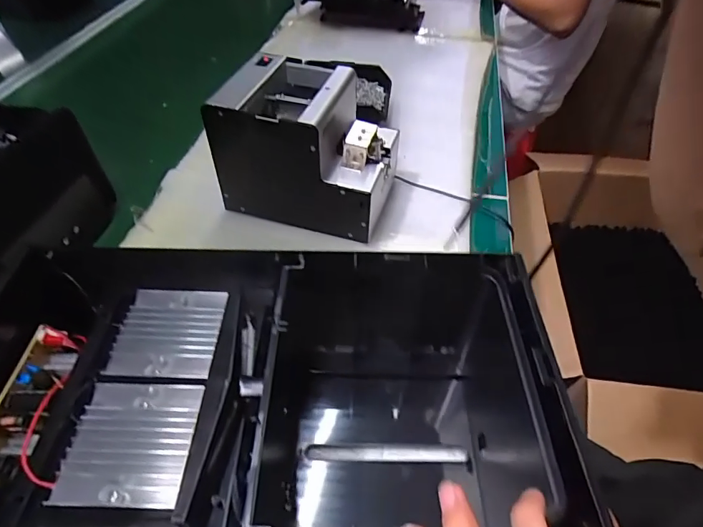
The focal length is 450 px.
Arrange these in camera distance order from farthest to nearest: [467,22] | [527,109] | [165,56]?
[165,56] → [527,109] → [467,22]

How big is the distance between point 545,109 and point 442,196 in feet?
2.712

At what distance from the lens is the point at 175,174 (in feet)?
1.935

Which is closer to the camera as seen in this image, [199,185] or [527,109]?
[199,185]

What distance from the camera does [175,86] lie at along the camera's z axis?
1470mm

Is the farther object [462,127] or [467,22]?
[467,22]

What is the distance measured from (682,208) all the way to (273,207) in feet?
1.242

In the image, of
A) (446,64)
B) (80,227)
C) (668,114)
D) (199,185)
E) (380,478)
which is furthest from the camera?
(446,64)

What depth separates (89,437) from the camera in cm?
27.7

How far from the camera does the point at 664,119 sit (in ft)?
0.943

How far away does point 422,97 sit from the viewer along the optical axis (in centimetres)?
73.4

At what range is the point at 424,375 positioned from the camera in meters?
0.399

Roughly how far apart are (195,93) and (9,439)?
1416 mm

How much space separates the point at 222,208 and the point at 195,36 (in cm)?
111.7

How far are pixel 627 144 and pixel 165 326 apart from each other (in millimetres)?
1722

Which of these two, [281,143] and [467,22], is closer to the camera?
[281,143]

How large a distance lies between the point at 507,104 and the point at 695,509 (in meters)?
1.023

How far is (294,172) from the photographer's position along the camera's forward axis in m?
0.473

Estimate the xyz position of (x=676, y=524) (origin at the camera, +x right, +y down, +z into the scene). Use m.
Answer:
(0.241, 0.194, 0.336)

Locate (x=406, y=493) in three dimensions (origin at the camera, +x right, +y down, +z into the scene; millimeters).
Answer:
(41, 169, 333)

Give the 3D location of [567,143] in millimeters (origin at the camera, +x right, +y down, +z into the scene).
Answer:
(722, -401, 1516)

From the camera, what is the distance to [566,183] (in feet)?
3.828

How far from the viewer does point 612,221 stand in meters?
1.232
